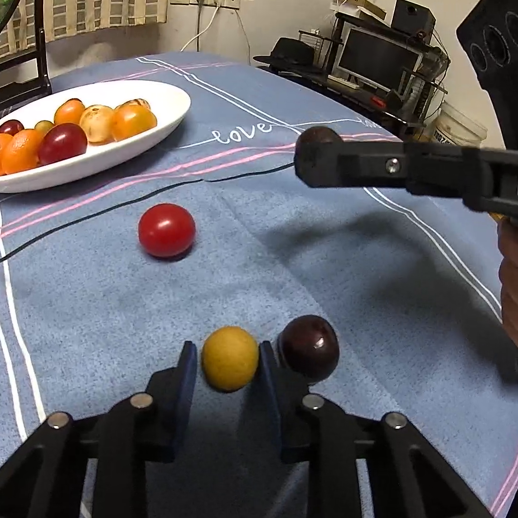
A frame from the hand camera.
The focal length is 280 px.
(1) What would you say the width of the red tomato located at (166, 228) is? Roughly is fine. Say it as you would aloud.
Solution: three centimetres
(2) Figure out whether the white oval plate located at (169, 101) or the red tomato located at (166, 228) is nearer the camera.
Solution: the red tomato
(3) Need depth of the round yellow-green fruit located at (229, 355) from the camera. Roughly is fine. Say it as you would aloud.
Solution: eleven centimetres
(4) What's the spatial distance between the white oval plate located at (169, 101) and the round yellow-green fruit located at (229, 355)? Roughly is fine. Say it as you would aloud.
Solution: twenty-nine centimetres
